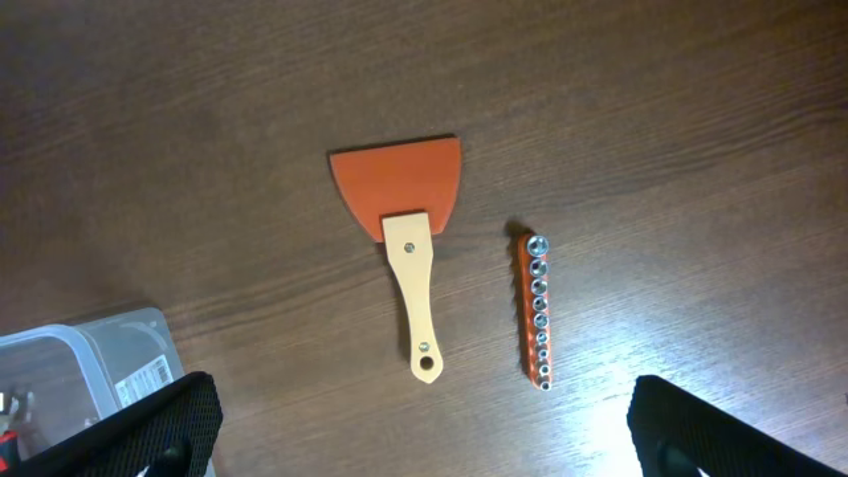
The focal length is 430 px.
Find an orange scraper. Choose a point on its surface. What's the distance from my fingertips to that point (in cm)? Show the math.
Where the fingertips would meet: at (419, 395), depth ≈ 9.5 cm
Orange scraper: at (395, 179), depth ≈ 32.4 cm
Ahead = object depth - fingertip depth = 32.4 - 9.5 = 22.9 cm
Right of the fingertips ≈ -1.8 cm
Down from the fingertips ≈ -7.8 cm
Straight-line distance = sqrt(ahead^2 + right^2 + down^2) = sqrt(22.9^2 + (-1.8)^2 + (-7.8)^2) = 24.3 cm
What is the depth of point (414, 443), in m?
0.346
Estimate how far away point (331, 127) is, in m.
0.329
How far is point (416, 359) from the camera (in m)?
0.326
